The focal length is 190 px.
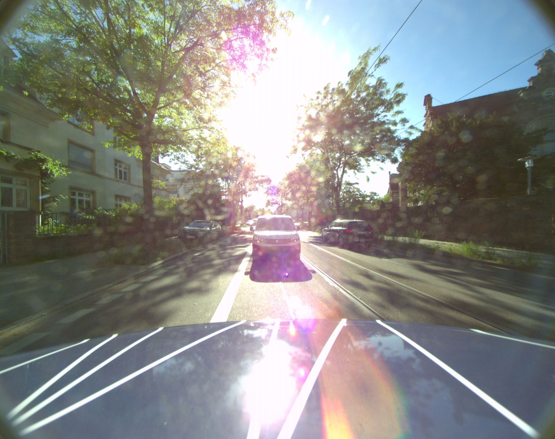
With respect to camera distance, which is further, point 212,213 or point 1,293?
point 212,213

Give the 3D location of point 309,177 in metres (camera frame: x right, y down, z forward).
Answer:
(4.97, -6.99, 30.84)

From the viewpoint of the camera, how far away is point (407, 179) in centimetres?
1756

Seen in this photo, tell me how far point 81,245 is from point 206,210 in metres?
21.4

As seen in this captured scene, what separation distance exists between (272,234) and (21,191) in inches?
565

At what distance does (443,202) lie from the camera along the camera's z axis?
37.3ft

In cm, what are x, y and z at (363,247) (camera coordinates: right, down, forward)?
(429, 128, 983)

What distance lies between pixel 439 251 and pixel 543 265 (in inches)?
106

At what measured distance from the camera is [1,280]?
5.33m

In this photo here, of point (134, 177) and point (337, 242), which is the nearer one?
point (337, 242)

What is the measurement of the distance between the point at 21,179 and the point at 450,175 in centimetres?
2559

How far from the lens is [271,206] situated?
79582 mm

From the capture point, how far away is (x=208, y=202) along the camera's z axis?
100 ft

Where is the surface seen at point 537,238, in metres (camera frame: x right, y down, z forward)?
(10.01, 0.66, 7.52)

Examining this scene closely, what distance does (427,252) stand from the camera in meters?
8.83

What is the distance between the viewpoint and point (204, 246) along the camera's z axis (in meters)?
13.1

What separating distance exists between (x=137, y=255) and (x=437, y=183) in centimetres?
2215

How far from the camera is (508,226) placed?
8.43 m

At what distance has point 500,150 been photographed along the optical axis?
11.9 metres

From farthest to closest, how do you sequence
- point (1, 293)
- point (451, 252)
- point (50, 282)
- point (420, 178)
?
point (420, 178) > point (451, 252) > point (50, 282) > point (1, 293)

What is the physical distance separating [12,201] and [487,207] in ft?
74.4

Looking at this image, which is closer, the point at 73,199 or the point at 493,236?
the point at 493,236

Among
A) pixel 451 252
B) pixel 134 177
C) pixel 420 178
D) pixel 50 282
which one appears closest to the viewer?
pixel 50 282
